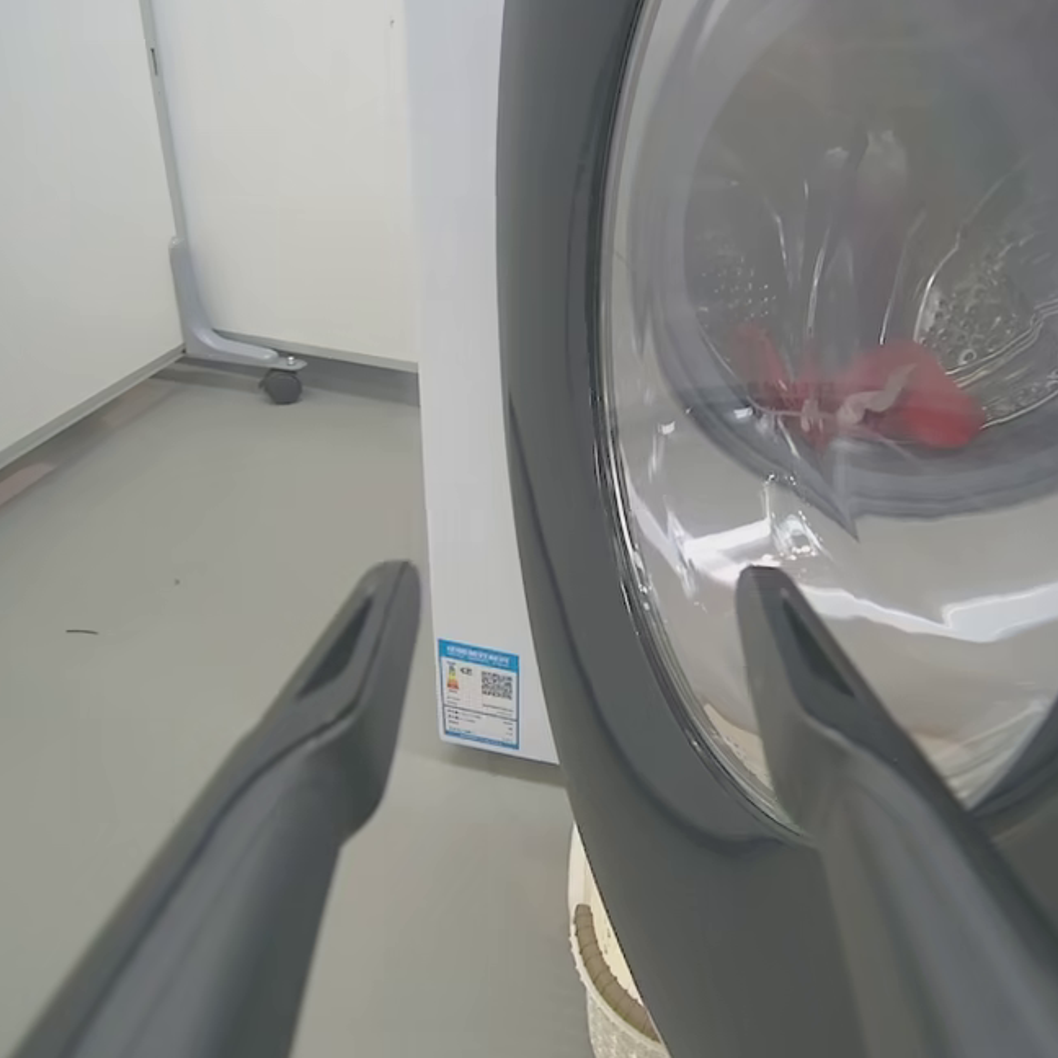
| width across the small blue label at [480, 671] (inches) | 2.5 |
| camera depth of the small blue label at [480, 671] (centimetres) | 58.1 |
